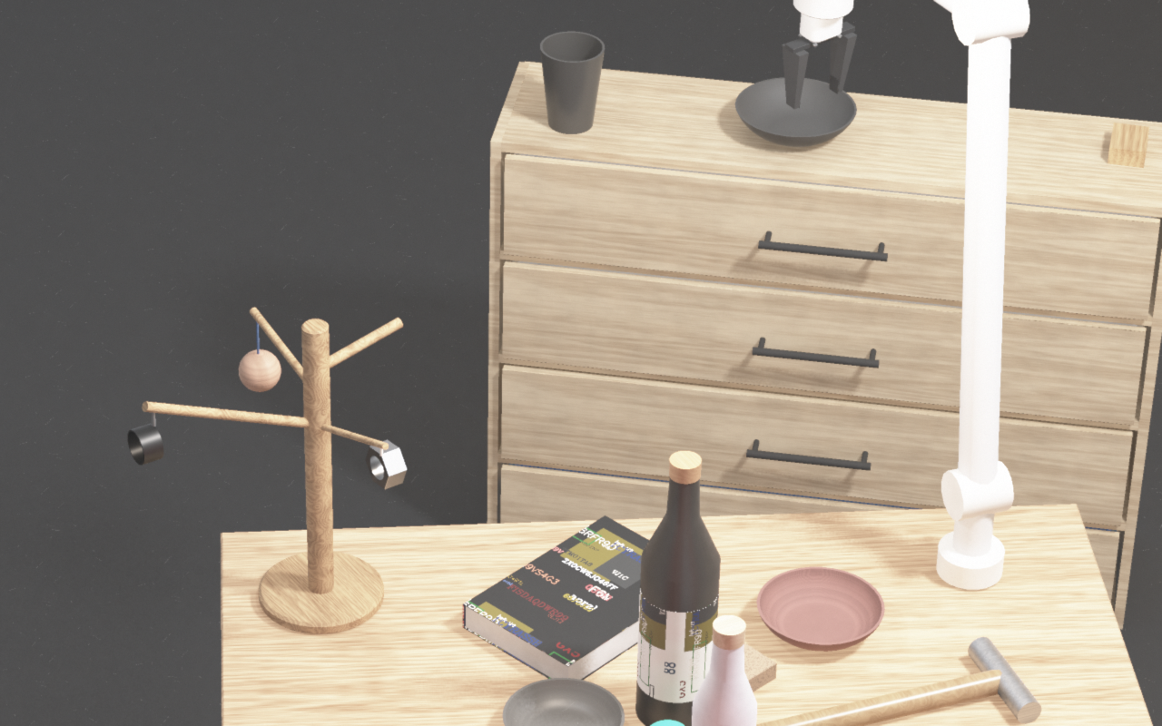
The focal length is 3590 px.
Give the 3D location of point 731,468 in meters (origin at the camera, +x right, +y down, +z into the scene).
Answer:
(0.205, 0.144, 4.896)

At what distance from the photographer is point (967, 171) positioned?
11.516 feet

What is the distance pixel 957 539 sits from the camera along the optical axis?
12.127 ft

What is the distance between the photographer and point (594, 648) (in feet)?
11.693

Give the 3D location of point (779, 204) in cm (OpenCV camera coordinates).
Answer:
(25.7, -20.5, 465.6)

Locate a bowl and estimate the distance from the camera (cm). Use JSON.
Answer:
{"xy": [820, 608], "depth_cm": 367.0}

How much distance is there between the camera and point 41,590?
16.317ft

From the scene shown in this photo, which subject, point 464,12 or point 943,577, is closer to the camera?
point 943,577

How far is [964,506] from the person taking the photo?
143.50 inches

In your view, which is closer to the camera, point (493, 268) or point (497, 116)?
point (493, 268)

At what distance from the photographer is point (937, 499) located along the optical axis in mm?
4869

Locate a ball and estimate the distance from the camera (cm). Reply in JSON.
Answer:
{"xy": [260, 370], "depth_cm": 361.6}

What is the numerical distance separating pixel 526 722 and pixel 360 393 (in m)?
1.936

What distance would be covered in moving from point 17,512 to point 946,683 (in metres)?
1.971

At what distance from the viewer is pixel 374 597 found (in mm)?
3653

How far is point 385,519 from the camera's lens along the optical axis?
16.828ft

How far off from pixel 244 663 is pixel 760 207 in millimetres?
1321

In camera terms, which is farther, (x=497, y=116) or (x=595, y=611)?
(x=497, y=116)

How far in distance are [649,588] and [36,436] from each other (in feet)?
6.741
